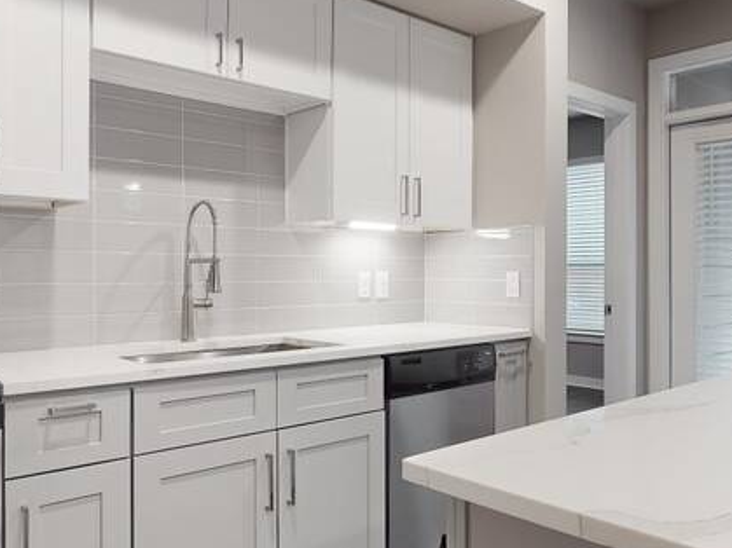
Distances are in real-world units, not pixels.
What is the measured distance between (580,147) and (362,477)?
4.25m

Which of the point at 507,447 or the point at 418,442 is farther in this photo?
the point at 418,442

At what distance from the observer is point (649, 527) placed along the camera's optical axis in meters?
0.75

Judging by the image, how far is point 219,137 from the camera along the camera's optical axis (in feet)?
9.02

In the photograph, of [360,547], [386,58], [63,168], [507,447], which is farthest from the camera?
[386,58]

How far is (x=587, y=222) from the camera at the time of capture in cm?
585

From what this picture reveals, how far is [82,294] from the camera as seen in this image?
2.38 metres

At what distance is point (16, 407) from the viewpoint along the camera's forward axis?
66.9 inches

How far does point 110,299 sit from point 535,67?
82.7 inches

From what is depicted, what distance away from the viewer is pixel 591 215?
5.82m

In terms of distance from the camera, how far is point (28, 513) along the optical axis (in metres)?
1.72

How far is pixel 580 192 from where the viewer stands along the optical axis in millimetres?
5853

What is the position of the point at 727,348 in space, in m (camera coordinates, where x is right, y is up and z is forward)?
(2.10, -0.43, 4.03)

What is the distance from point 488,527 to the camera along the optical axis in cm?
97

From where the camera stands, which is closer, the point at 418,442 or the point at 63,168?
the point at 63,168

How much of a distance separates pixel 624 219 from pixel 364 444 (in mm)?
2449

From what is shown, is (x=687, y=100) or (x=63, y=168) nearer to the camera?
(x=63, y=168)

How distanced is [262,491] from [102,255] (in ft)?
3.20

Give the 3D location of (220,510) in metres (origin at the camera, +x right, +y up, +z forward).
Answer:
(-0.43, -0.70, 2.08)

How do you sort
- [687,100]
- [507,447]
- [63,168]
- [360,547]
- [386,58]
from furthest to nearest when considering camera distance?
[687,100], [386,58], [360,547], [63,168], [507,447]

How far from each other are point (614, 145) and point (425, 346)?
224 cm

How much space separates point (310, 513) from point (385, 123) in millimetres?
1603

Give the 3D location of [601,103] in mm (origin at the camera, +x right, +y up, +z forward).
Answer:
(1334, 963, 3925)
